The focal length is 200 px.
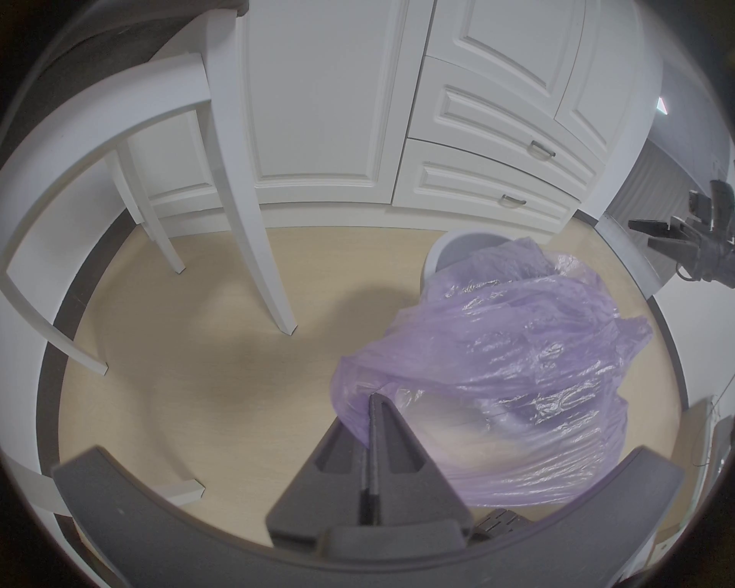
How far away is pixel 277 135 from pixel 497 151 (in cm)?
52.6

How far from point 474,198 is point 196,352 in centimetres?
78.3

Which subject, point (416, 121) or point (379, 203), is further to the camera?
point (379, 203)

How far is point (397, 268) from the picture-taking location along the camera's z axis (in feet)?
1.588

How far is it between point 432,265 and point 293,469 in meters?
0.331

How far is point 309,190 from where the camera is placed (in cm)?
44.1

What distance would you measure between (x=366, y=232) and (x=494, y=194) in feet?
1.335

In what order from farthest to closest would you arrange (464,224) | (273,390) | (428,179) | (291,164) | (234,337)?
(464,224)
(428,179)
(291,164)
(234,337)
(273,390)

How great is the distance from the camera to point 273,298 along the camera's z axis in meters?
0.258

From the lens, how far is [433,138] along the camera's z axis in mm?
363

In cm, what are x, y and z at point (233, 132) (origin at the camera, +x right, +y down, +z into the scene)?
(-10.1, -12.3, 10.4)

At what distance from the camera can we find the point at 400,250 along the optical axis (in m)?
0.526

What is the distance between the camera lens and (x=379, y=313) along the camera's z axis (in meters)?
0.401

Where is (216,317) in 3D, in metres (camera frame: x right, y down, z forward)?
(-0.310, 0.045, 0.345)

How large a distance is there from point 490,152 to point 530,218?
0.350 metres

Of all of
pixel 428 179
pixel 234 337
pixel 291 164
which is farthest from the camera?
pixel 428 179

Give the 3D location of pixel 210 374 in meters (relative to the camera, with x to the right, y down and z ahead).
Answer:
(-0.278, 0.141, 0.279)

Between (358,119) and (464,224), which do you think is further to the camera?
(464,224)

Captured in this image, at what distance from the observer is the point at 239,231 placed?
0.555 ft

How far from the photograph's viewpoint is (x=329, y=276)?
1.454 feet

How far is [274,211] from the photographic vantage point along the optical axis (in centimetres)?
47.8

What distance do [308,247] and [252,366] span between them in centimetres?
31.3

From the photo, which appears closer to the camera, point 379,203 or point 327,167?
point 327,167
